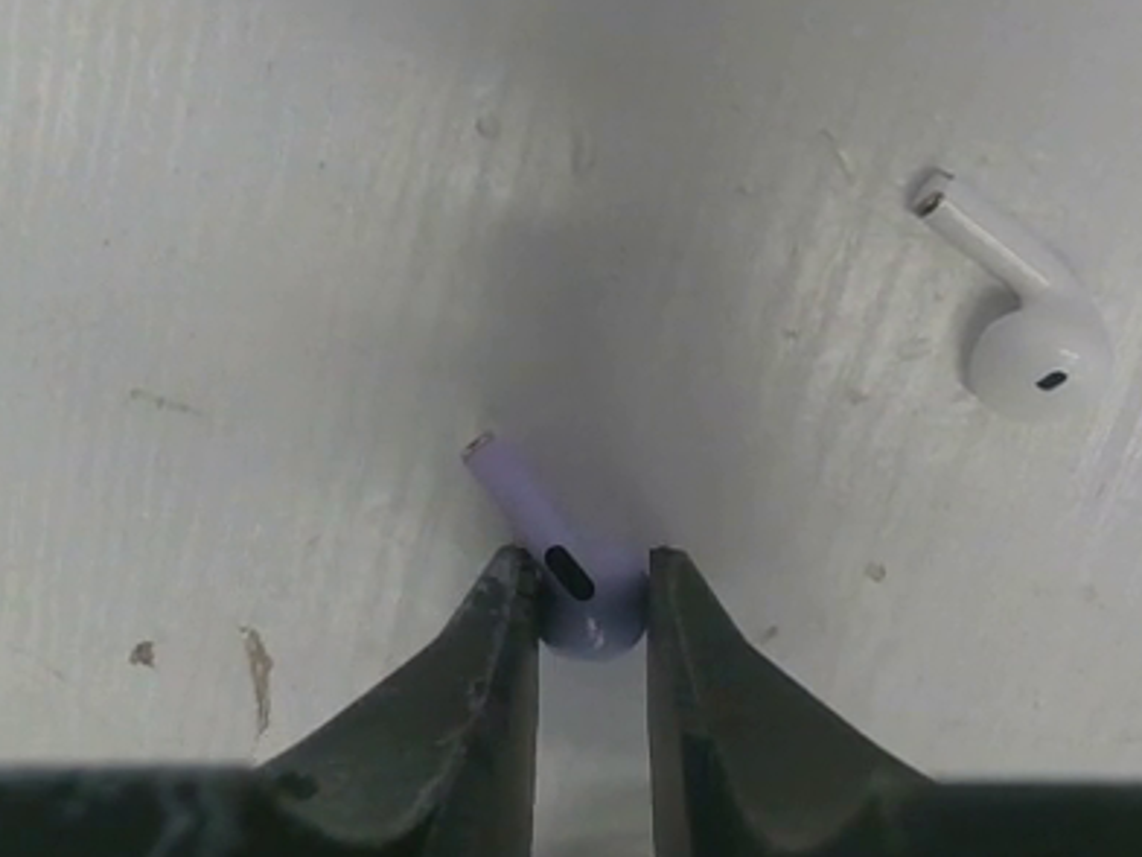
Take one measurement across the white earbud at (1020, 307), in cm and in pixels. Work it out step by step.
Actual size ≈ 2.8 cm
Opposite edges: (986, 199), (1055, 416)
Size in pixels = √((1055 - 986)² + (416 - 199)²) = 228 px
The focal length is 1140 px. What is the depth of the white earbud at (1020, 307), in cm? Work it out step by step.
Distance from the camera = focal length · actual size / size in pixels = 1140 · 2.8 / 228 = 14.0 cm
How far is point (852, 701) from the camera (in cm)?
15.7
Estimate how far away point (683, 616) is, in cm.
11.5
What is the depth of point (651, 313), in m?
0.143
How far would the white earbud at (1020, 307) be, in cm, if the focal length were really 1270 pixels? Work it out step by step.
Distance from the camera = focal length · actual size / size in pixels = 1270 · 2.8 / 228 = 15.6 cm
